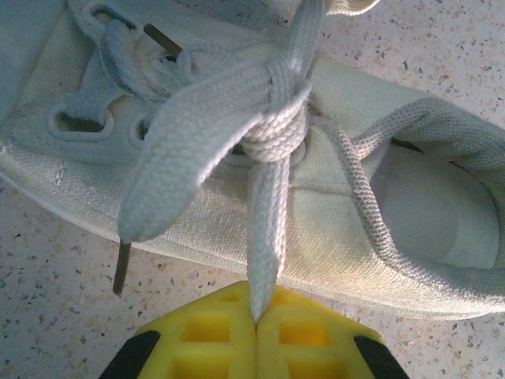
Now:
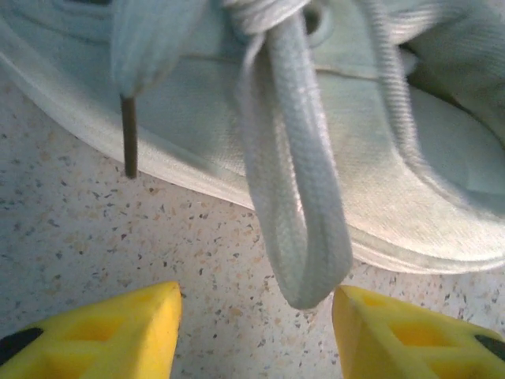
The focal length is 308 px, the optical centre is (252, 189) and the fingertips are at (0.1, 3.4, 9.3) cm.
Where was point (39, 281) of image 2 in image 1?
[68, 367]
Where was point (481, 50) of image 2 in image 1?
[445, 134]
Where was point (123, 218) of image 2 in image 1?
[137, 296]
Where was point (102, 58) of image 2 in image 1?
[98, 175]
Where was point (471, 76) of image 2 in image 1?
[443, 147]
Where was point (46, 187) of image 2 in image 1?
[63, 277]
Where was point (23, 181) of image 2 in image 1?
[41, 275]
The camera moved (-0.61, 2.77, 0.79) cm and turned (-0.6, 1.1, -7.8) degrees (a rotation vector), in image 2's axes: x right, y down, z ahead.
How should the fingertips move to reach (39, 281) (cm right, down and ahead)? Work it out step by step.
Same point in image 1: (68, 367)
Lens distortion: small
With the camera's turn undone = (68, 367) rotated by (0.6, -1.1, 7.8) degrees = (38, 338)
Parallax in y = 338 - 281 = 57 px
Pixels from centre = 338 - 189 = 149 px
Depth = (focal length * move down - pixels from centre * move ahead) / parallax = (308 * 2.77 - 149 * 0.79) / 57 = (853.16 - 117.71) / 57 = 735.45 / 57 = 12.9 cm
Right of the camera = (x - centre x) * depth / focal length = (39 - 252) * 12.9 / 308 = -8.9 cm
Down from the camera = (y - centre y) * depth / focal length = (281 - 189) * 12.9 / 308 = 3.9 cm
From the fingertips = (right, down, depth) - fingertips = (-8.9, 3.9, 12.9) - (0.1, 3.4, 9.3) = (-9.0, 0.5, 3.6) cm
Between the fingers? no
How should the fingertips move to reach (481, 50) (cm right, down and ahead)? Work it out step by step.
Same point in image 1: (445, 134)
Lens distortion: small
With the camera's turn undone = (445, 134) rotated by (0.6, -1.1, 7.8) degrees = (443, 157)
Parallax in y = 157 - 50 = 107 px
Pixels from centre = 157 - 189 = -32 px
Depth = (focal length * move down - pixels from centre * move ahead) / parallax = (308 * 2.77 - (-32) * 0.79) / 107 = (853.16 - (-25.28)) / 107 = 878.44 / 107 = 8.2 cm
Right of the camera = (x - centre x) * depth / focal length = (481 - 252) * 8.2 / 308 = 6.1 cm
Down from the camera = (y - centre y) * depth / focal length = (50 - 189) * 8.2 / 308 = -3.7 cm
From the fingertips = (right, down, depth) - fingertips = (6.1, -3.7, 8.2) - (0.1, 3.4, 9.3) = (6.0, -7.1, -1.1) cm
Between the fingers? no
